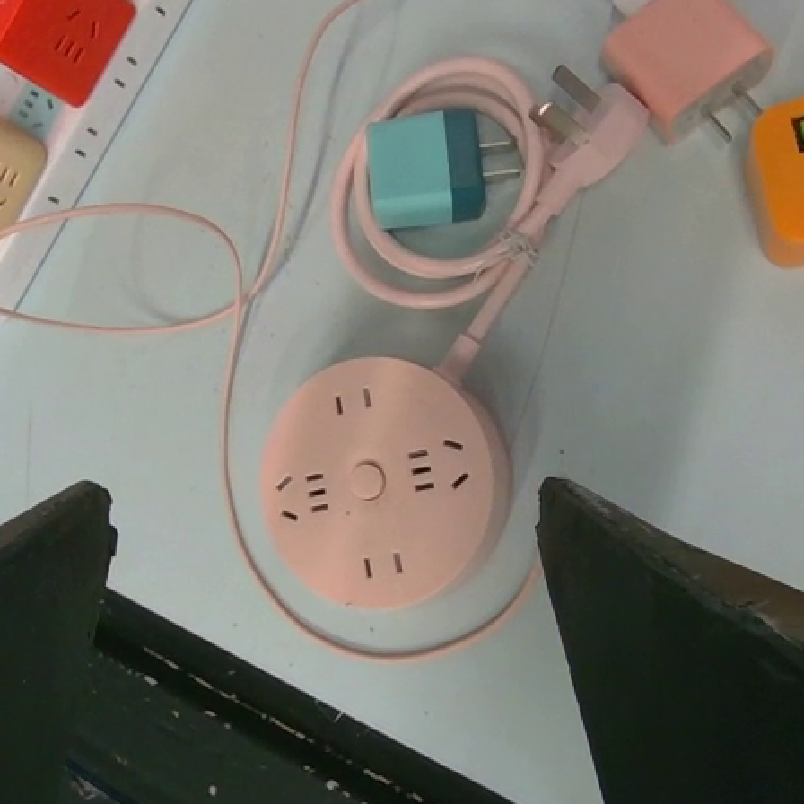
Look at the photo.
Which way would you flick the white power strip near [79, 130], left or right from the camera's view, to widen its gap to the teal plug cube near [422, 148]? left
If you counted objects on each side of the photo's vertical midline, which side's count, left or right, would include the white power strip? left
